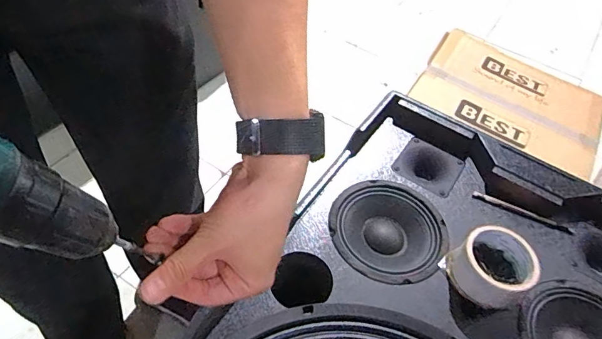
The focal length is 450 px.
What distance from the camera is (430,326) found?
1.715 ft

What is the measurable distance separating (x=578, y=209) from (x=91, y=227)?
0.65 metres

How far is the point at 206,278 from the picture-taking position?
13.80 inches

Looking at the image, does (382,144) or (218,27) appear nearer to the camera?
(218,27)

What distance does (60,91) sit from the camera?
42.4cm

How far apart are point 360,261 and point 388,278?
0.04 metres

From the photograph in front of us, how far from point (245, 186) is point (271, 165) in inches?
0.96

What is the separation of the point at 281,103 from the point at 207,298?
0.16 metres

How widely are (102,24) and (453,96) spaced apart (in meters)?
1.37

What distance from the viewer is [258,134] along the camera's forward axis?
0.31 metres

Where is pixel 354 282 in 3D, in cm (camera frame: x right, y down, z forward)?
(6.6, 14.0, 55.5)

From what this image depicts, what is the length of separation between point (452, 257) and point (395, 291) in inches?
3.62

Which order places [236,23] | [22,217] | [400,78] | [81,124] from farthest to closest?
1. [400,78]
2. [81,124]
3. [236,23]
4. [22,217]

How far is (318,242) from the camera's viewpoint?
592 mm

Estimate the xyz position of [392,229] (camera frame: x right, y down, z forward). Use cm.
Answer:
(13.1, 8.5, 64.0)

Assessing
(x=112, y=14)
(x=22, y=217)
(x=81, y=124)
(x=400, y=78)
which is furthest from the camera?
(x=400, y=78)

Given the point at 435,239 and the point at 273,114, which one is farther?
the point at 435,239

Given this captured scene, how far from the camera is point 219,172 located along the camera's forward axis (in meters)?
1.32

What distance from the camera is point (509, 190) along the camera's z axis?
0.67 metres

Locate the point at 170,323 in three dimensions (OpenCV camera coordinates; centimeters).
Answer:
(-29.4, 34.6, 101.2)

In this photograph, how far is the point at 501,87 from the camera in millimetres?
1636

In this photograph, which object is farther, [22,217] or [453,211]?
[453,211]

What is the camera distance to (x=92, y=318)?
2.588 feet
